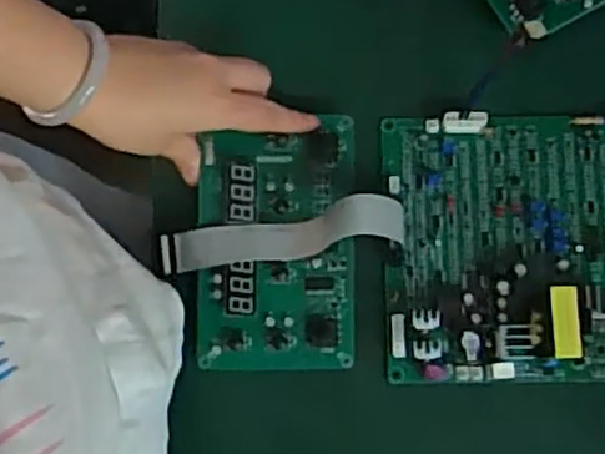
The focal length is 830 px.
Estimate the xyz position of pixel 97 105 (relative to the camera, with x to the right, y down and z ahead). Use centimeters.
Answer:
(-11.4, -6.8, 46.5)

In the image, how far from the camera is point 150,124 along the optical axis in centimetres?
48.4

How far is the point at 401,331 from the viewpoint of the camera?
54.0 cm

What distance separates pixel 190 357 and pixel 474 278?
193mm

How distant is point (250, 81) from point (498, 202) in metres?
0.185

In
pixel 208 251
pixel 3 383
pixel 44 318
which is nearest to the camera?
pixel 3 383

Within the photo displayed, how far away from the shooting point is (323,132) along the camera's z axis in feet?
1.800

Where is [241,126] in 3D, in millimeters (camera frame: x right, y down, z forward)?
(-37, -60, 499)

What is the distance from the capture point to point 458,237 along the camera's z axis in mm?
554

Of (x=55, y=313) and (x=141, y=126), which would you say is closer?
(x=55, y=313)

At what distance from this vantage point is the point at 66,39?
1.462 feet

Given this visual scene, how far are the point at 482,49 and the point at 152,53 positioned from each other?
224mm

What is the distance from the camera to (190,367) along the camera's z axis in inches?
21.17

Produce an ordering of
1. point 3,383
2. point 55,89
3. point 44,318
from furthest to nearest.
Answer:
1. point 55,89
2. point 44,318
3. point 3,383

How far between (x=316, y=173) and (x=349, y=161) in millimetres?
24

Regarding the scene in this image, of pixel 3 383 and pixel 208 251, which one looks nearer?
pixel 3 383

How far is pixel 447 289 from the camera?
546mm

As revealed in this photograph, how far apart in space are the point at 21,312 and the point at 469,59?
37.1 cm

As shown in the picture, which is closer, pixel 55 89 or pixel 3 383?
pixel 3 383

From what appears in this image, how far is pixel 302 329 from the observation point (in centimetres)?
53.8

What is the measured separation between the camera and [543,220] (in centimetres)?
55.0

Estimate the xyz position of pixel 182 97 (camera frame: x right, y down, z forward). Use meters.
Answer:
(-0.069, -0.074, 0.479)

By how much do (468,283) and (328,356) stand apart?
0.104m
